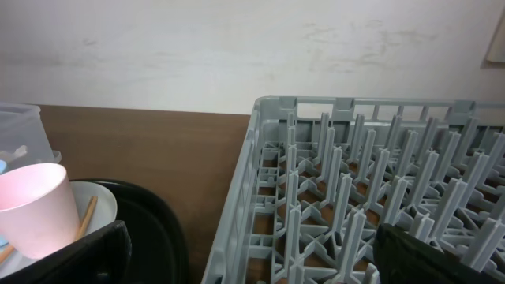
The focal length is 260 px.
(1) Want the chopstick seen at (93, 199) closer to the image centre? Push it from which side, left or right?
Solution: left
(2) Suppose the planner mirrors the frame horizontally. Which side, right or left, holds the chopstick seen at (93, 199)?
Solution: right
